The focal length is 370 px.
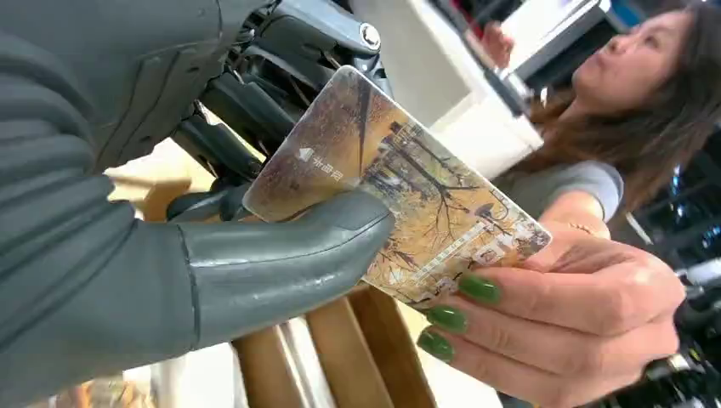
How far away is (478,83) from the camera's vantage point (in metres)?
0.351
